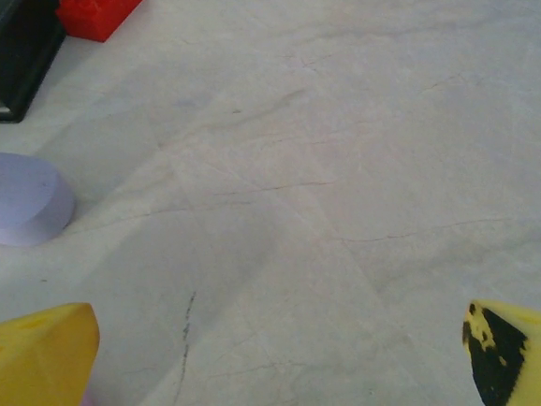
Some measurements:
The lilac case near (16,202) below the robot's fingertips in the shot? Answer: no
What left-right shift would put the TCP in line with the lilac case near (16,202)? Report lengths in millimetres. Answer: left: 116 millimetres
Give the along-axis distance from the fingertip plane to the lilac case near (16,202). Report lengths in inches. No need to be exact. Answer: 3 inches
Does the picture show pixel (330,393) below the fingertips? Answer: yes
